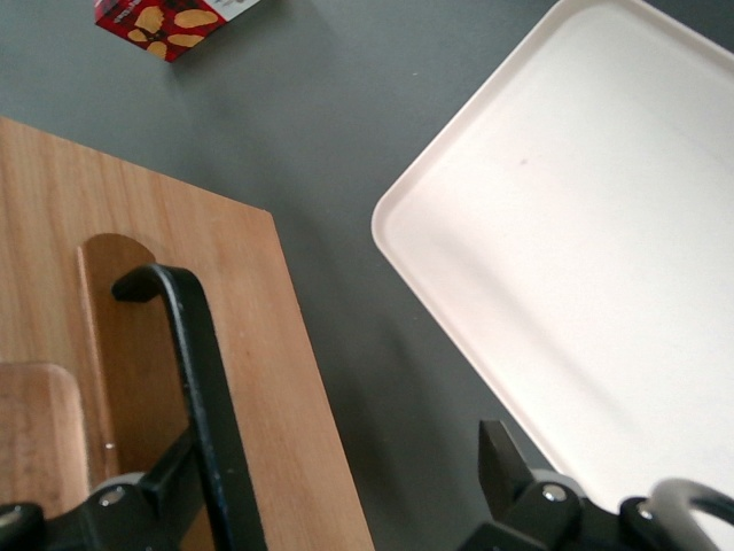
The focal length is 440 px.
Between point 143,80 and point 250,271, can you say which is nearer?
point 250,271

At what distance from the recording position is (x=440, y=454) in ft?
1.198

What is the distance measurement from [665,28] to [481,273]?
21.7cm

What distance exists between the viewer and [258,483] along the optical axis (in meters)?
0.179

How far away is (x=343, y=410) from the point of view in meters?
0.415

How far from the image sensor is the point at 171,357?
16.6cm

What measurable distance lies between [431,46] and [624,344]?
30.2 centimetres

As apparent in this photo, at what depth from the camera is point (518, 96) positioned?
35.9 cm

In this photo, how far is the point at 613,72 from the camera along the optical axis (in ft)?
1.070

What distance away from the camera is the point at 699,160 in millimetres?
295

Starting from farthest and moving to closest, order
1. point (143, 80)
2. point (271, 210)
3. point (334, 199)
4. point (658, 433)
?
1. point (143, 80)
2. point (271, 210)
3. point (334, 199)
4. point (658, 433)

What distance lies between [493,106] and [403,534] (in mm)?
371

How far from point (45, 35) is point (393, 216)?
0.806 m

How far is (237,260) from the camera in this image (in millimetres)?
236

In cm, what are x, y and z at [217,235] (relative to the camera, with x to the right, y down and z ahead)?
(-8.1, -2.1, 23.2)

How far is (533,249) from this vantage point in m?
0.343

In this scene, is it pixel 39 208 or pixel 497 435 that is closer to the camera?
pixel 497 435

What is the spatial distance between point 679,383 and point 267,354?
0.874 ft

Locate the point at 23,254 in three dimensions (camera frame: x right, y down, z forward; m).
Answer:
(-0.119, -0.007, 0.149)

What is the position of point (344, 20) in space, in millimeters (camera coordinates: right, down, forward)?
(-29, -266, 455)

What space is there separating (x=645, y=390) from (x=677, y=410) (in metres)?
0.021

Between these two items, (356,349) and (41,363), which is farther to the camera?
(356,349)

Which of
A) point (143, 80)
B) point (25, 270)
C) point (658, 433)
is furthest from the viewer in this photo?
point (143, 80)
